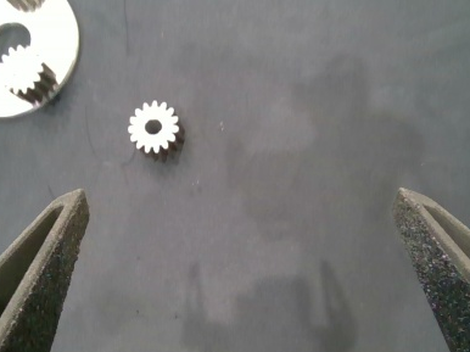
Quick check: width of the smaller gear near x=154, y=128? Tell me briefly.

3.9 centimetres, roughly.

